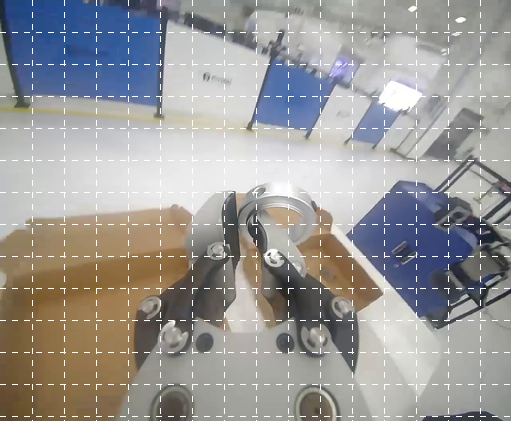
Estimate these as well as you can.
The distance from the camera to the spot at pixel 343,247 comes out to 22.6 in.
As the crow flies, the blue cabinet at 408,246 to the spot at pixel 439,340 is 41.4 in.
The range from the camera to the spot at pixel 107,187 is 59.1 in.
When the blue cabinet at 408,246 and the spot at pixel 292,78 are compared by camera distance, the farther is the spot at pixel 292,78.
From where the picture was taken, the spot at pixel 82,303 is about 12.9 in away.
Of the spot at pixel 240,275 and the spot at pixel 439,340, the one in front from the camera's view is the spot at pixel 240,275.
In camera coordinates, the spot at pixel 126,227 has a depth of 19.7 in.
